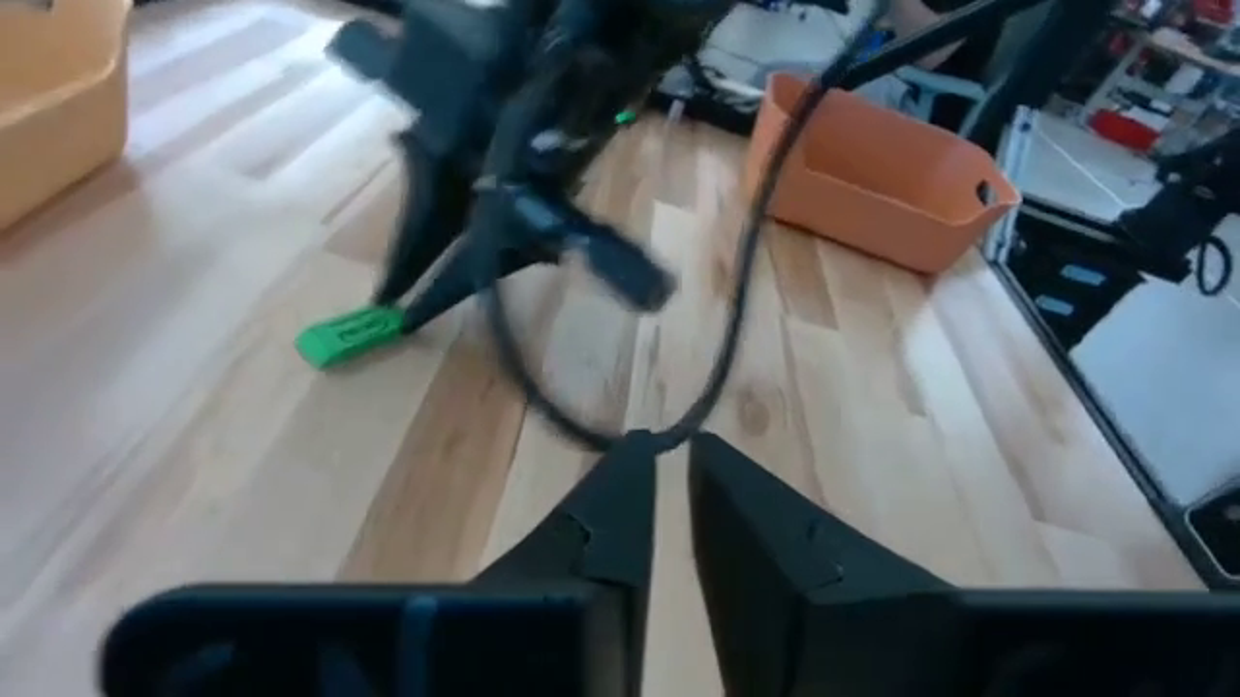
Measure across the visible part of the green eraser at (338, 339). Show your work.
Real size ≈ 4.7 cm
Opposite edges: (298, 354), (404, 315)
Apparent size = √((404 − 298)² + (354 − 315)²) = 113 px
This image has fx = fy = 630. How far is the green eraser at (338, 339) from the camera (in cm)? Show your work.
Depth = focal length × real size ÷ apparent size = 630 × 4.7 ÷ 113 = 26.2 cm
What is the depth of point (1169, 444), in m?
2.111
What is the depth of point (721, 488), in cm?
8.0
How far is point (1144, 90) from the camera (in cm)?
404.3
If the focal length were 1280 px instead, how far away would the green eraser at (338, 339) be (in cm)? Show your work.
Depth = focal length × real size ÷ apparent size = 1280 × 4.7 ÷ 113 = 53.2 cm
